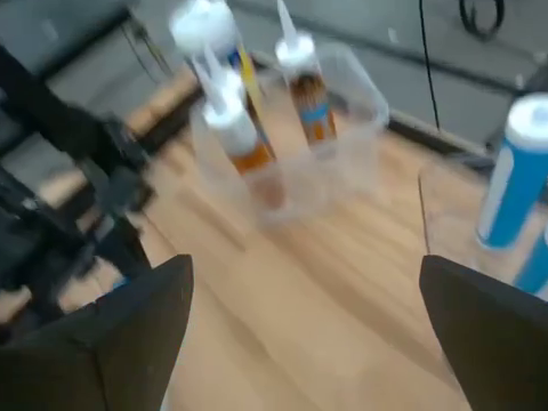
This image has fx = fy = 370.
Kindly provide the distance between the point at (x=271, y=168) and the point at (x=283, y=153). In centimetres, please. 20.6 centimetres
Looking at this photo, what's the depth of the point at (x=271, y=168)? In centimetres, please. 47.3 centimetres
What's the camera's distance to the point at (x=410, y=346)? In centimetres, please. 44.2 centimetres
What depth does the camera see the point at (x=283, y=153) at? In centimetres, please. 67.2 centimetres
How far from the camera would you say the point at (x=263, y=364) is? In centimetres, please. 48.2 centimetres
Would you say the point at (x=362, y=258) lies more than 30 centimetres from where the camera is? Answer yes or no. yes
